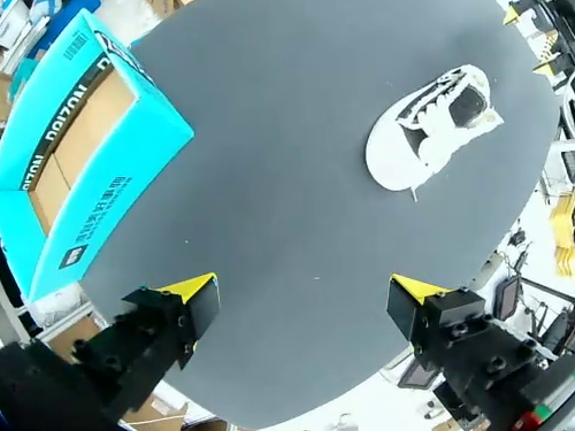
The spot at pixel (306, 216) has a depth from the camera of 31.0 cm.
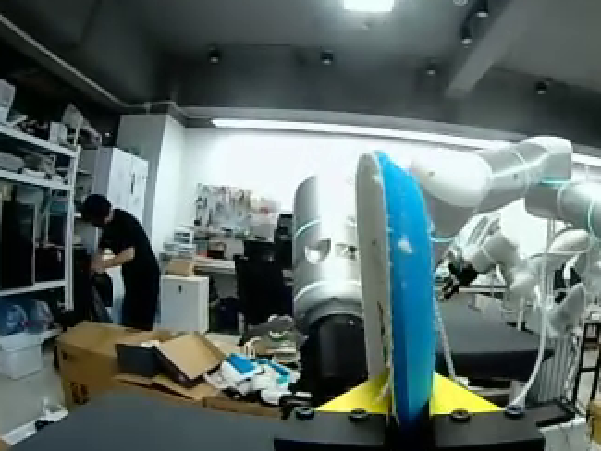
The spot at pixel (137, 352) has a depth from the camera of 142.3 cm.
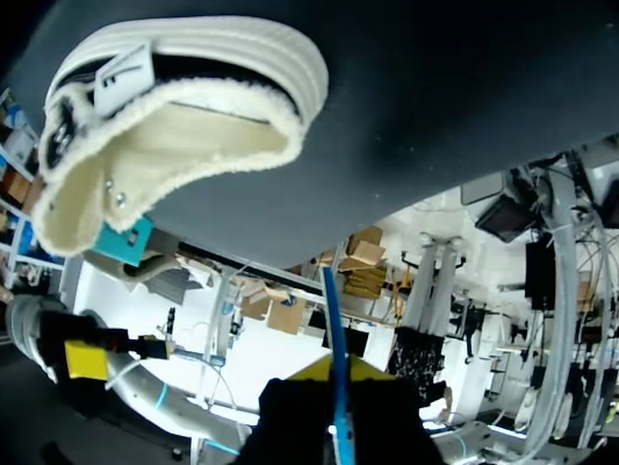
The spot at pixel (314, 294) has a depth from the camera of 146.4 cm.
